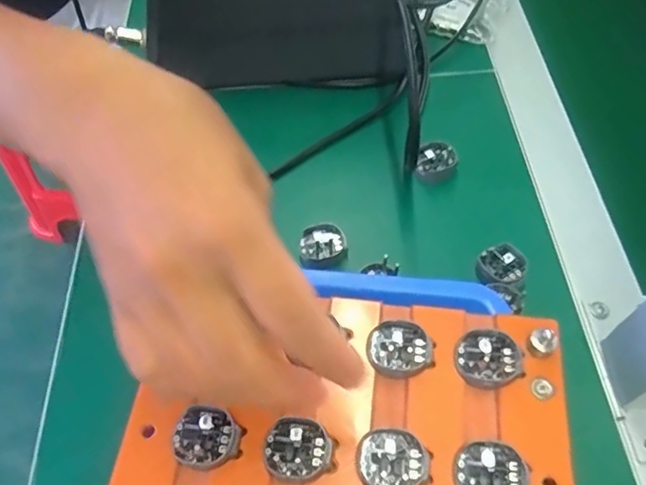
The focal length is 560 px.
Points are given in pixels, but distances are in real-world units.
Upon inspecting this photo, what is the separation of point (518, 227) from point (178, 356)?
1.002 feet

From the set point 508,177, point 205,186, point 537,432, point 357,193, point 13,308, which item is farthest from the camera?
point 13,308

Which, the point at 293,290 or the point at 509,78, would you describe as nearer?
the point at 293,290

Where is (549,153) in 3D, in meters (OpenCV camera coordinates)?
(0.157, -0.062, 0.390)

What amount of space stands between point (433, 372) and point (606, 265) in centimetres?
15.5

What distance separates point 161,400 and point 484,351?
0.483 feet

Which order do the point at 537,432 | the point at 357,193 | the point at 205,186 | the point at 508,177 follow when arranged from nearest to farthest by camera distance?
1. the point at 205,186
2. the point at 537,432
3. the point at 357,193
4. the point at 508,177

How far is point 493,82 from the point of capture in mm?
432

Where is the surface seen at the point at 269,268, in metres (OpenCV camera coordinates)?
(-0.017, 0.008, 0.175)

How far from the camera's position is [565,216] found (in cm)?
36.1

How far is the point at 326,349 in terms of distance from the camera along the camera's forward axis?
184 millimetres

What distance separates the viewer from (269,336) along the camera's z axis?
0.579 ft

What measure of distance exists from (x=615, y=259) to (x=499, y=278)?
8.0 centimetres

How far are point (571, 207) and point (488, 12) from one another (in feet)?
0.64

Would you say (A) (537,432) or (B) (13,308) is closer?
(A) (537,432)

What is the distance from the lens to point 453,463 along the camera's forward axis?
233mm

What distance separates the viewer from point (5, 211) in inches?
52.17

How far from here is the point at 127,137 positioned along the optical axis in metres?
0.19

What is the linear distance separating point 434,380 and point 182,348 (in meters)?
0.12

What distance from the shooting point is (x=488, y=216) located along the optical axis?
1.410 feet

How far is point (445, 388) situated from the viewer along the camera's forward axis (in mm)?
253

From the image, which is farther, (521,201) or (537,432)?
(521,201)

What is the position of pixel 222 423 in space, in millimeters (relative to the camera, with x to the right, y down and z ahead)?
(-44, 78, 244)
